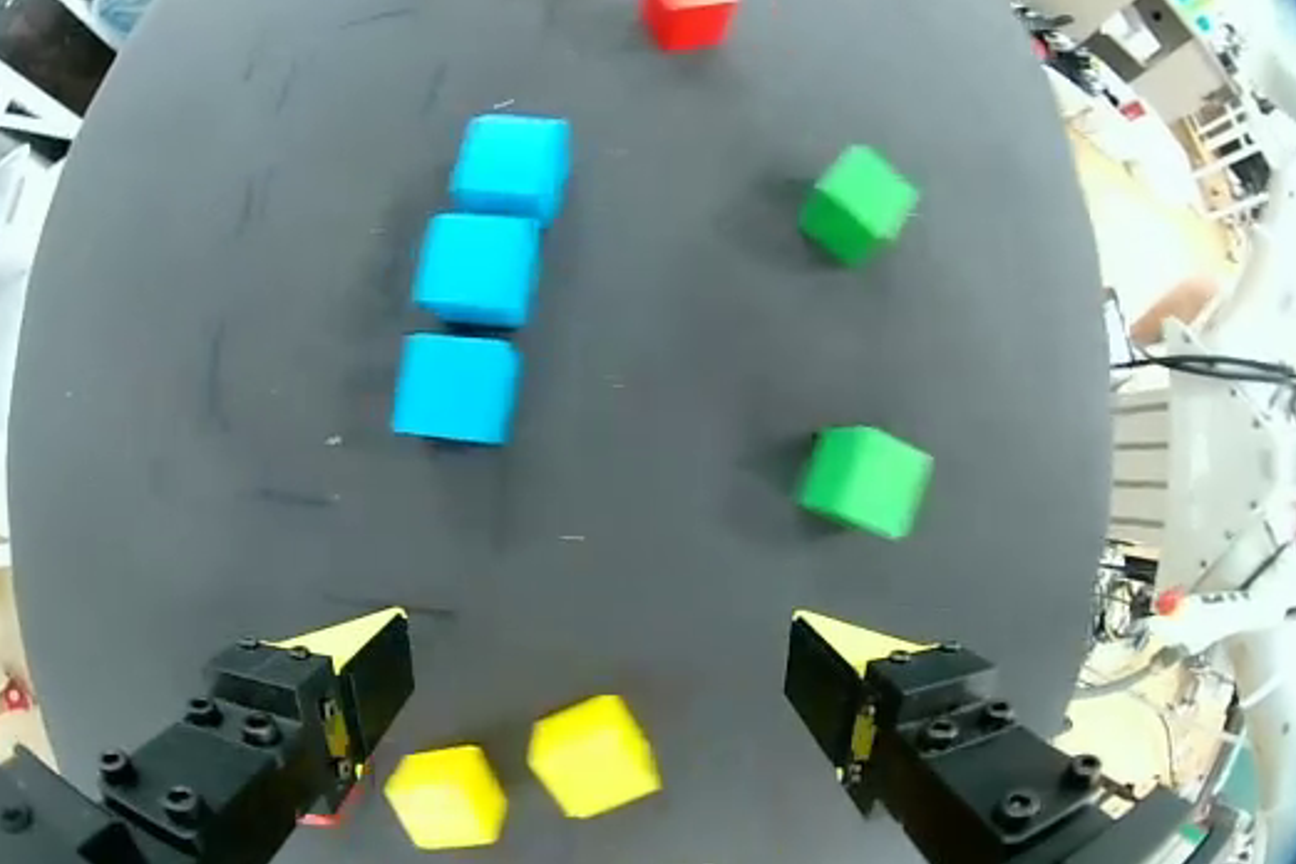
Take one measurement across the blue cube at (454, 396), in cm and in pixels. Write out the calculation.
Real size ≈ 3.0 cm
Edge pixels: (449, 440), (462, 339)
Size in the image = sqrt((462 - 449)^2 + (440 - 339)^2) = 102 px
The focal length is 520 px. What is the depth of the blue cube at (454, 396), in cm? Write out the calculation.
Depth = focal length * real size / size in the image = 520 * 3.0 / 102 = 15.3 cm
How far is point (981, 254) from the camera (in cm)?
19.0
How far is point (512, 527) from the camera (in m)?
0.18
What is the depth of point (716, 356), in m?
0.18
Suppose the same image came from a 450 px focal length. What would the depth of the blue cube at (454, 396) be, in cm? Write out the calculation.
Depth = focal length * real size / size in the image = 450 * 3.0 / 102 = 13.2 cm
